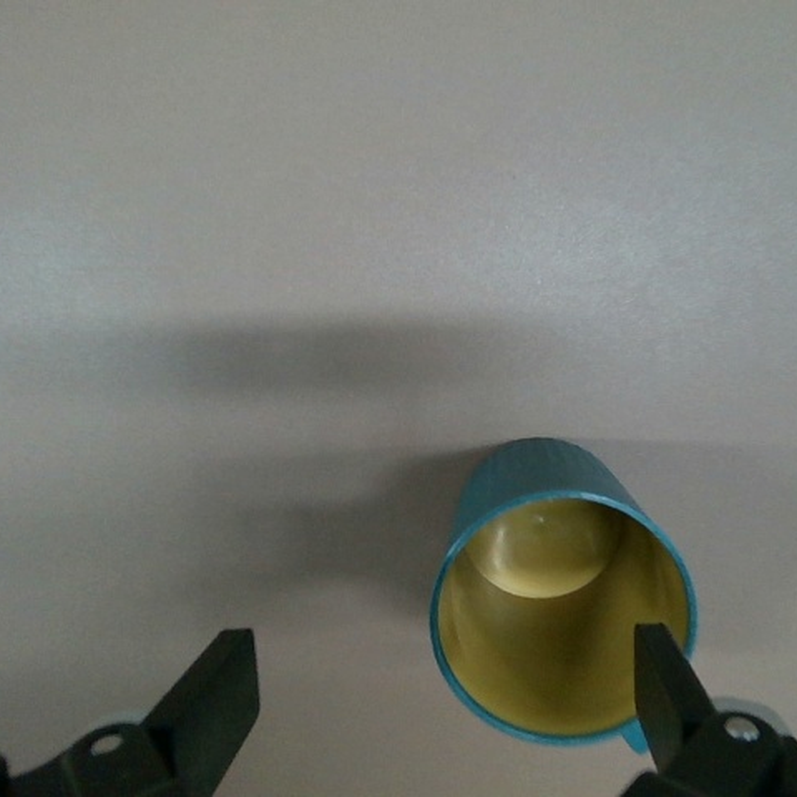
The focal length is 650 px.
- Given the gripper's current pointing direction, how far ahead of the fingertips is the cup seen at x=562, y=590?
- Around 11.6 centimetres forward.
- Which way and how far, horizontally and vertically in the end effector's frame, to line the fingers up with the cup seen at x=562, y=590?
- Go 4.3 centimetres right and 3.8 centimetres down.
